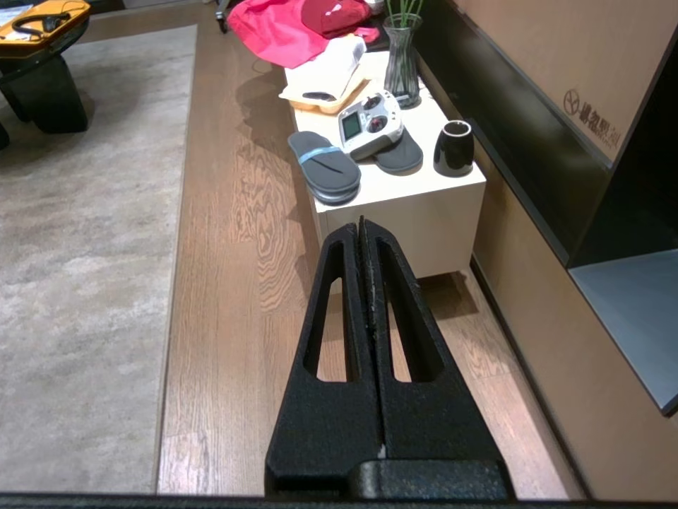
(1) Find the depth of the spot at [3, 198]. [centimeters] Round it. Digits only.
Solution: 174
(2) Say which is nearer to the lens: the spot at [557, 445] or the spot at [153, 374].
Solution: spot at [557, 445]
(3) What's the camera depth reading for the spot at [544, 461]? [centimeters] Round it. Digits only.
Solution: 99
(4) Tell me the distance from the camera to the spot at [20, 333]. [centimeters] Round it. Digits only.
Solution: 129
(5) Give me the range from the camera to the spot at [48, 89]. [centimeters] Round it. Digits only.
Solution: 187
(6) Tell me how far into the scene the spot at [484, 375] sits, measured from the camera. [centimeters] Round it. Digits only.
Solution: 113
(7) How far do you reckon the spot at [48, 89] is from the spot at [153, 374]? [centimeters] Round it. Digits only.
Solution: 146
